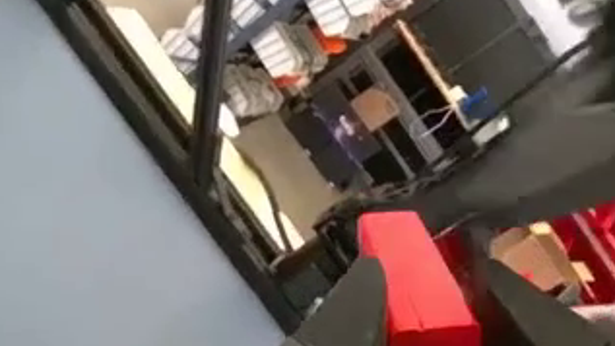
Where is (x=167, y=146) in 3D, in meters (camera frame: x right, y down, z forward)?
(-0.125, -0.024, 0.583)

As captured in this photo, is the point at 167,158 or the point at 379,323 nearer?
the point at 379,323

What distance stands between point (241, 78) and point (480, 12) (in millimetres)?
1857

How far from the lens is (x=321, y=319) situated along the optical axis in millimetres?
79

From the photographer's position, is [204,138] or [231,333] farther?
[204,138]

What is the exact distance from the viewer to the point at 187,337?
18.27 inches

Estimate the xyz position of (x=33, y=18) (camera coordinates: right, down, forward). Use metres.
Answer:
(-0.234, -0.133, 0.563)

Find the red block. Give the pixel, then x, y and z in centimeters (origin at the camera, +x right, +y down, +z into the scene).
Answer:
(425,333), at (1.7, 2.2, 8.6)

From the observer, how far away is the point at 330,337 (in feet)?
0.243

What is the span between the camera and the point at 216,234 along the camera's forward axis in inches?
23.19

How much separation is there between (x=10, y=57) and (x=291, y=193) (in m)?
2.762

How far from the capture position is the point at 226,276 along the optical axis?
561 mm

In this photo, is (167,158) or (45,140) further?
(167,158)

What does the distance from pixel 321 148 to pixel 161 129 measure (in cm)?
331.7

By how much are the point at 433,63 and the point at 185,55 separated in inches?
72.21

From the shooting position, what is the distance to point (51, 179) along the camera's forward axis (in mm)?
447

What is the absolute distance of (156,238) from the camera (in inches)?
20.07

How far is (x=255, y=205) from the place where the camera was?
26.59 inches
